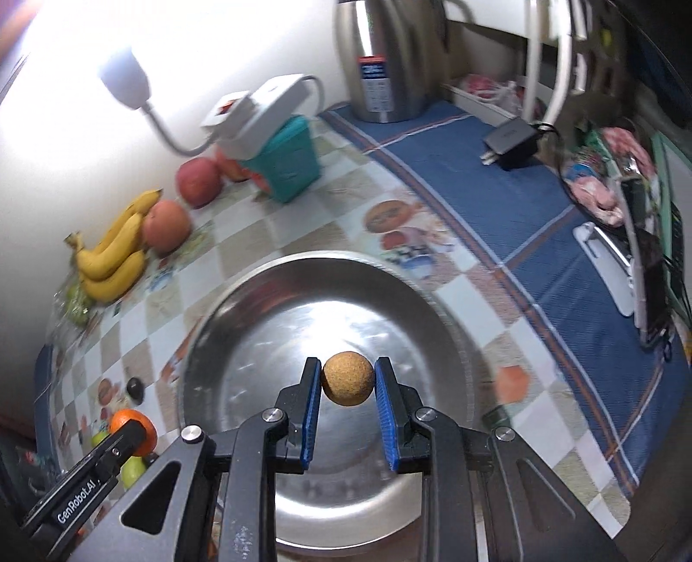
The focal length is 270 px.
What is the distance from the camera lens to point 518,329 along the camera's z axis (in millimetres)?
183

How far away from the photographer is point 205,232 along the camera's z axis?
0.32 m

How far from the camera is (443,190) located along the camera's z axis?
0.26 meters

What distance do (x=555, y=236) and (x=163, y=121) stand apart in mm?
555

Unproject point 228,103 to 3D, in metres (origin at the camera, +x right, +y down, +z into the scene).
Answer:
(-0.106, -0.177, 0.177)

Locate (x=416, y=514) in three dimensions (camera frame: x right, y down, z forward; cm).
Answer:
(4.5, 13.5, 12.0)

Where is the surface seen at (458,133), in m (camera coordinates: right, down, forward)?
(0.164, -0.238, 0.306)

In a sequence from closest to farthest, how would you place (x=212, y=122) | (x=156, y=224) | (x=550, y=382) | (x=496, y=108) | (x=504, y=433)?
(x=504, y=433), (x=550, y=382), (x=212, y=122), (x=156, y=224), (x=496, y=108)

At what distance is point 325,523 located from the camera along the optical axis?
14.3 centimetres

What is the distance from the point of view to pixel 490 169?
10.35 inches

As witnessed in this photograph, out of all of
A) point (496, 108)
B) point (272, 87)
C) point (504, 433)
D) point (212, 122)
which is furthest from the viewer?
point (496, 108)

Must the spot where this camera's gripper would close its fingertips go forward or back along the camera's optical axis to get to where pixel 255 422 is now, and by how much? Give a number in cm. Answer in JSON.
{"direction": "back", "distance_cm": 5.8}

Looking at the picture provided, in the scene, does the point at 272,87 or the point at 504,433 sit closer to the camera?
the point at 504,433

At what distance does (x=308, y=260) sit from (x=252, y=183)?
209 millimetres

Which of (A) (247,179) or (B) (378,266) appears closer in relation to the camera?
(B) (378,266)

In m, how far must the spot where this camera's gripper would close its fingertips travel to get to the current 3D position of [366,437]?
0.08

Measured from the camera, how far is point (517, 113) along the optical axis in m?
0.31

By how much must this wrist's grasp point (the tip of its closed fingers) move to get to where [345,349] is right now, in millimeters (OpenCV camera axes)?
(-1, 5, 81)

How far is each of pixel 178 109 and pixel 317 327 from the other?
0.40m

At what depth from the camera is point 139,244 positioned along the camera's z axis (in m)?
0.31

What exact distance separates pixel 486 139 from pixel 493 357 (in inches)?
10.10

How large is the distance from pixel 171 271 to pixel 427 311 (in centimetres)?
31.5

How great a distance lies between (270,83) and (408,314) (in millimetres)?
285

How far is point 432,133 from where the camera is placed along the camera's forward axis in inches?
12.33

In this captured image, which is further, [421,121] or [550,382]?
[421,121]

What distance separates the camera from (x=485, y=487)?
53 millimetres

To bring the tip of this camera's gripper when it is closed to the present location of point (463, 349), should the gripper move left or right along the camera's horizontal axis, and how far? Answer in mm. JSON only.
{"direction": "right", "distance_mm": 76}
